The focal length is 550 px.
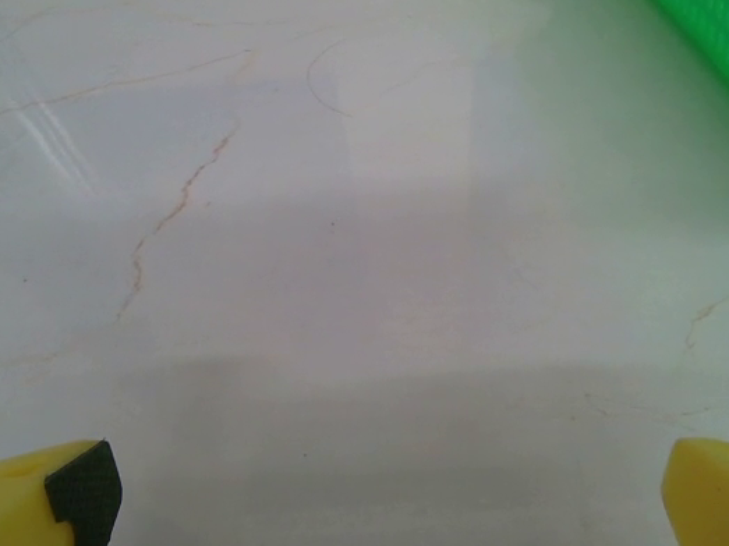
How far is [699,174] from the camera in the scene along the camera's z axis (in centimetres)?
19.5

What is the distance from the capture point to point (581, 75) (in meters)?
0.237

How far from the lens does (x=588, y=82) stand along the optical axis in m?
0.234

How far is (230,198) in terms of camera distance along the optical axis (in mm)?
216

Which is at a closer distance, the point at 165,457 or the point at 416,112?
the point at 165,457

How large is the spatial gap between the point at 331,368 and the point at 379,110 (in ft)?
0.406

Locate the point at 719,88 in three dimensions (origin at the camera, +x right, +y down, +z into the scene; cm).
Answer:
(14.9, -7.7, 22.2)

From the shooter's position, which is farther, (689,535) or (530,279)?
(530,279)

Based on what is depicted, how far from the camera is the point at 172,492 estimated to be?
0.151m

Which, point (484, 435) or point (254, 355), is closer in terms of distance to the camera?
point (484, 435)

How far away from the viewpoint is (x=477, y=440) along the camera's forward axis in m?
0.149

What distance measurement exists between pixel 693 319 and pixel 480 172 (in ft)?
0.295

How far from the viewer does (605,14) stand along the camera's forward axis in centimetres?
26.3

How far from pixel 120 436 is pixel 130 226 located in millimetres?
86

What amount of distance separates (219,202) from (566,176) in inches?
5.25

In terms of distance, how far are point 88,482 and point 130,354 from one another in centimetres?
9.5

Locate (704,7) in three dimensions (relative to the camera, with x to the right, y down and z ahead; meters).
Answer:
(0.139, -0.109, 0.216)

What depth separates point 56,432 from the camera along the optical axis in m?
0.165

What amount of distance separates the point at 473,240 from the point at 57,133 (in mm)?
199

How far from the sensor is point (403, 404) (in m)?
0.158

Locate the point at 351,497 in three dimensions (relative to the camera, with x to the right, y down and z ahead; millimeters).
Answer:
(-3, 59, 144)

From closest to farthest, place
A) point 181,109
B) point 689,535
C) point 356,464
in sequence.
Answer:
point 689,535, point 356,464, point 181,109

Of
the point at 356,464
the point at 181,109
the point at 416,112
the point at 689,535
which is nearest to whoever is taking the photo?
the point at 689,535
